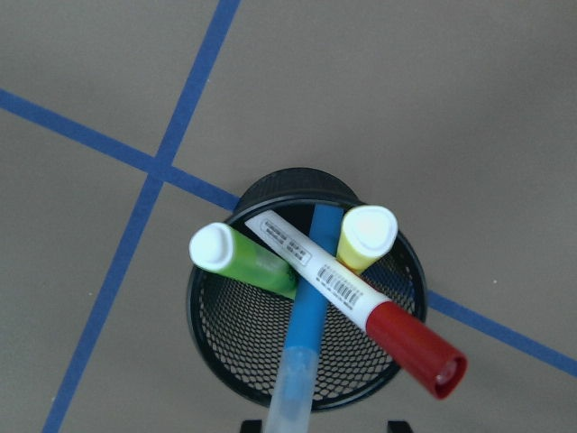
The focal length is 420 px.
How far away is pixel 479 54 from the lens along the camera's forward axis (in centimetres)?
21.6

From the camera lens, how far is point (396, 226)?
0.428 feet

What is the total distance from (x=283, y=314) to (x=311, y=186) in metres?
0.080

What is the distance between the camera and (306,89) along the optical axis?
22.1cm

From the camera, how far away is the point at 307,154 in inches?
9.02

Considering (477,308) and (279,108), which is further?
(477,308)

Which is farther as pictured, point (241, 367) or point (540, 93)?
point (540, 93)

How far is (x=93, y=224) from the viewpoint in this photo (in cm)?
23.9

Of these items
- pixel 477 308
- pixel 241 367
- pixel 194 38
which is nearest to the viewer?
pixel 241 367

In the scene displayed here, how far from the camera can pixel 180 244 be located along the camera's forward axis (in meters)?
0.242

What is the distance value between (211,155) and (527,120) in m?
0.173

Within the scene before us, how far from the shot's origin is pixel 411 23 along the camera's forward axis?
213 mm

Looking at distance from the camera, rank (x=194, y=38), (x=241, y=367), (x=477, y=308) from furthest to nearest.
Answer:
(x=477, y=308) → (x=194, y=38) → (x=241, y=367)

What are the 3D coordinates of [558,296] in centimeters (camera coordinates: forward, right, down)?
(24.8, 16.1, 4.9)

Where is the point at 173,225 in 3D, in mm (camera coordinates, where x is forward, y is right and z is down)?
(239, -66, 6)

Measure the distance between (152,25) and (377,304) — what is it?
0.180 metres

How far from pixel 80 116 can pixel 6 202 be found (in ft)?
0.222

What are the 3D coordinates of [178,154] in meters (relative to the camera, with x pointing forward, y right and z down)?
(0.230, -0.061, -0.033)

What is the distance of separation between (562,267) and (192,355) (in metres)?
0.229

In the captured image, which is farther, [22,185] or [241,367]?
[22,185]

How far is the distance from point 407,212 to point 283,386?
5.33 inches

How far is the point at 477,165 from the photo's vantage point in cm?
23.0

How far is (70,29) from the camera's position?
8.45 inches
